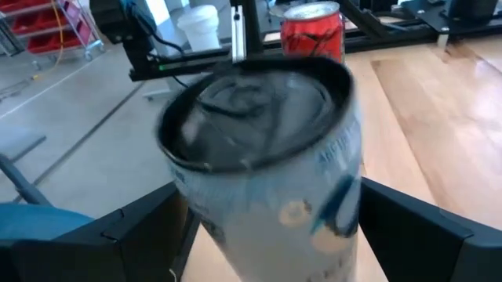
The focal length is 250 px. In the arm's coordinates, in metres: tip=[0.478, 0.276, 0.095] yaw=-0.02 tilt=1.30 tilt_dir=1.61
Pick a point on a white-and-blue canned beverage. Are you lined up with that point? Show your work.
White-and-blue canned beverage: at (278, 178)
Spot straight below the gripper: (273, 185)
Offset right in the picture ≈ 0.005 m
Offset up in the picture ≈ -0.032 m (measured in the arm's xy plane; from this camera angle, the point appears above the landing spot)
Picture right, in the arm's axes = (cos(yaw), sin(yaw)) = (cos(-0.02), sin(-0.02)) = (1.000, -0.020)
Picture up, in the arm's axes = (-sin(yaw), cos(yaw)) = (0.020, 1.000)
Move = offset right × picture right + offset up × picture up = 0.005 × (1.000, -0.020) + (-0.032) × (0.020, 1.000) = (0.004, -0.032) m
New position = tip + move = (0.478, 0.276) + (0.004, -0.032) = (0.482, 0.244) m
Length of the move = √(0.004² + (-0.032)²) = 0.032 m
Lined up (within 0.02 m)? 0.032 ≥ 0.02, so no
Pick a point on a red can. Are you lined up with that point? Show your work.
Red can: at (312, 30)
Spot straight below the gripper: (273, 185)
Offset right in the picture ≈ 0.054 m
Offset up in the picture ≈ 0.180 m
Picture right, in the arm's axes = (cos(yaw), sin(yaw)) = (cos(-0.02), sin(-0.02)) = (1.000, -0.020)
Picture up, in the arm's axes = (-sin(yaw), cos(yaw)) = (0.020, 1.000)
Move = offset right × picture right + offset up × picture up = 0.054 × (1.000, -0.020) + 0.180 × (0.020, 1.000) = (0.058, 0.179) m
New position = tip + move = (0.478, 0.276) + (0.058, 0.179) = (0.536, 0.455) m
Length of the move = √(0.058² + 0.179²) = 0.188 m
Lined up (within 0.02 m)? 0.188 ≥ 0.02, so no
